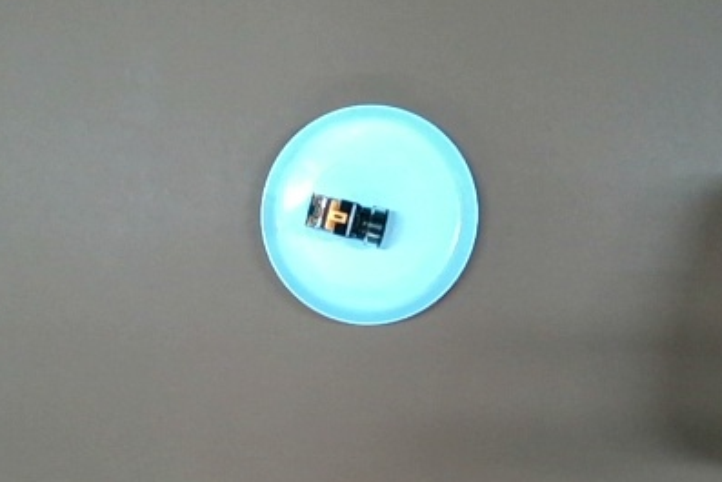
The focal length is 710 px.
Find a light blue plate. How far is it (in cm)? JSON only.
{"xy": [373, 157], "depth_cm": 60.8}
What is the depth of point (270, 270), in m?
0.632
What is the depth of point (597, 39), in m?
0.589
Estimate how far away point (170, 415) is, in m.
0.655
